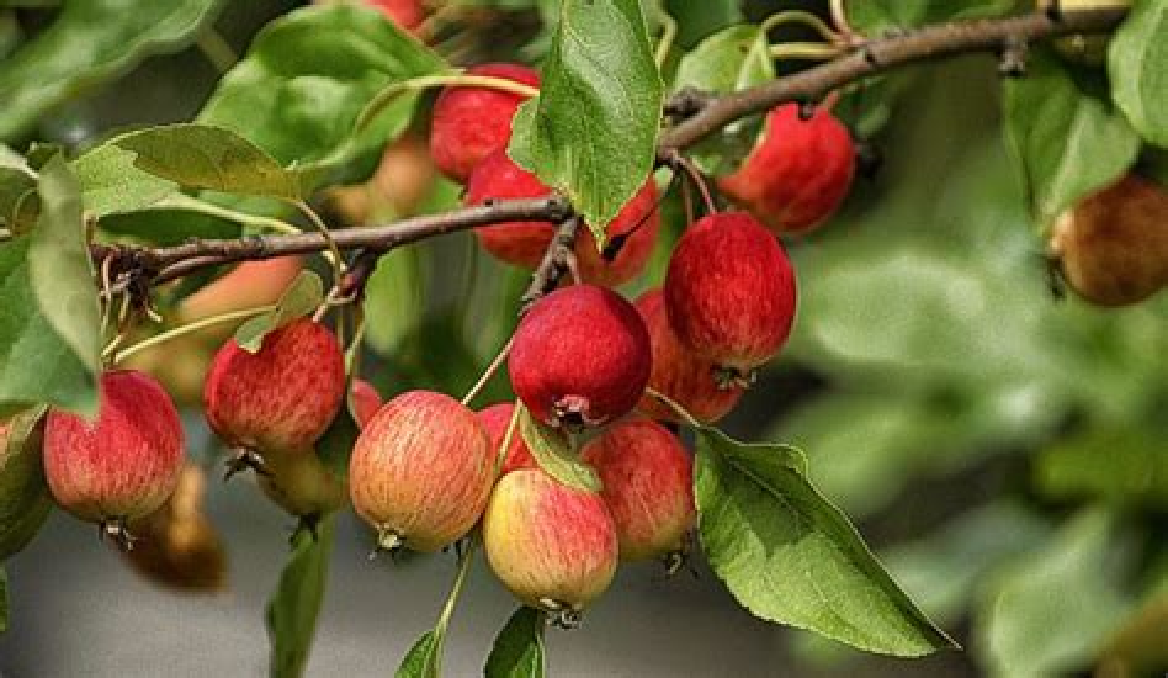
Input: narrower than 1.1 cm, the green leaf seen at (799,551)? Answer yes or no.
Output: no
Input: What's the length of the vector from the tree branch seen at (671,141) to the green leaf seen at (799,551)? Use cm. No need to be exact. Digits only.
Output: 10
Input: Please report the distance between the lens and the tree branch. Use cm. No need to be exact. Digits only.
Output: 79
